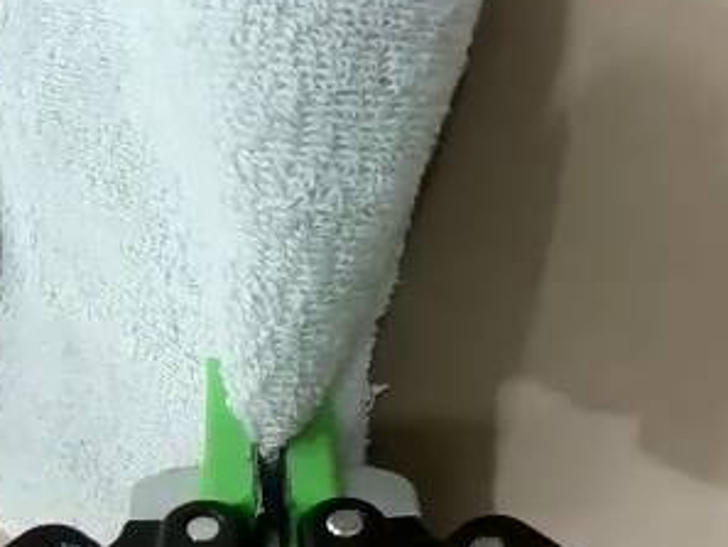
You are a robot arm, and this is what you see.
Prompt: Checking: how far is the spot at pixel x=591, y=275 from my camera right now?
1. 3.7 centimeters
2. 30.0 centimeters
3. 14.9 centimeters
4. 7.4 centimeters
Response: 3

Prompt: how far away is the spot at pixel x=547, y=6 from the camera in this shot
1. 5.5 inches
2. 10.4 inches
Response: 1

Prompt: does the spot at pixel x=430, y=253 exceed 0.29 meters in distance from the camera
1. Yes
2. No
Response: 2

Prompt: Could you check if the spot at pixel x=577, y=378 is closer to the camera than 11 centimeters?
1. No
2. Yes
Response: 1

